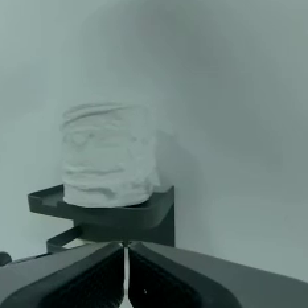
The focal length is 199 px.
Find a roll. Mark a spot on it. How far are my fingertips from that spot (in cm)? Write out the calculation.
Where the fingertips would meet: at (122, 236), depth ≈ 10.7 cm
Roll: at (106, 152), depth ≈ 18.0 cm
Forward = object depth − fingertip depth = 18.0 − 10.7 = 7.3 cm
Right of the fingertips ≈ -1.9 cm
Down from the fingertips ≈ -4.3 cm
Straight-line distance = √(forward² + right² + down²) = √(7.3² + (-1.9)² + (-4.3)²) = 8.7 cm
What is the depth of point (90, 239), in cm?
28.9
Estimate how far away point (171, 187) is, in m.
0.24
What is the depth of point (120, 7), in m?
0.27
